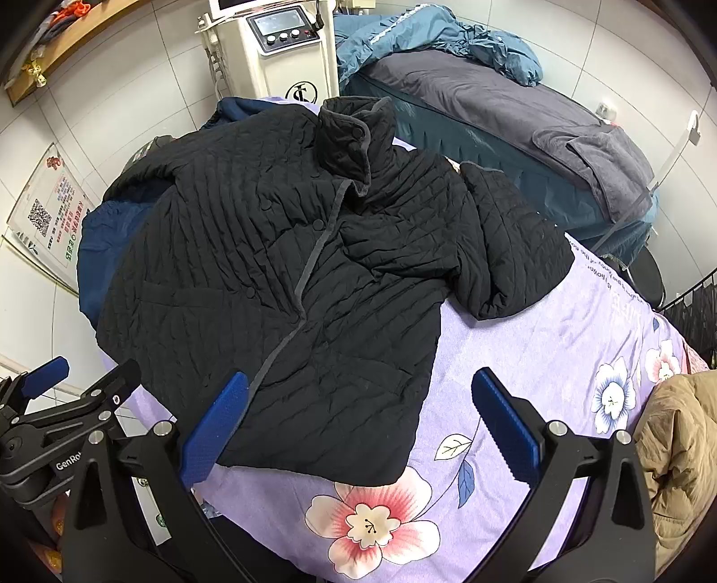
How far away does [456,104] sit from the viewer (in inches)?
29.27

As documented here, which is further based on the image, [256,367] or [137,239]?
[137,239]

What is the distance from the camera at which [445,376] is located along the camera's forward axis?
1.061 ft

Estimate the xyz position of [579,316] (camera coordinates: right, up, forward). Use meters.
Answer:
(0.360, -0.040, 0.341)

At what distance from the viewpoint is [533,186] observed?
0.67m

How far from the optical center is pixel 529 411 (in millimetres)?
75

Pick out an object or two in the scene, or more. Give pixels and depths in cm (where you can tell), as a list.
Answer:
- sheet (537, 350): 32.5 cm
- grey-and-teal bed (515, 117): 60.4 cm
- white machine (287, 50)
- tan padded garment (681, 449)

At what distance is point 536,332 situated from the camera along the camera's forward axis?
1.103 feet

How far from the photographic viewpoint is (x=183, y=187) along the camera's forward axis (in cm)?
34.7

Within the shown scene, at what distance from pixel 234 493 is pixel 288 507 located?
7.2 centimetres

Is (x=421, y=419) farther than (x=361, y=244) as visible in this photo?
No

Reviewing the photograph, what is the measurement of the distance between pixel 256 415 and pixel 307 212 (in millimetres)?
244

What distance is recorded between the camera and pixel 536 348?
1.070ft

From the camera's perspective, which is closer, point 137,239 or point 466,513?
point 466,513

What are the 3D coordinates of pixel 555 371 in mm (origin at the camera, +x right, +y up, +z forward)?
(282, -113, 309)

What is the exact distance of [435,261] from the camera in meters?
0.34

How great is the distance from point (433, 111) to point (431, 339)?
3.022 ft

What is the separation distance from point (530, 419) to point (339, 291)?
27.1 centimetres
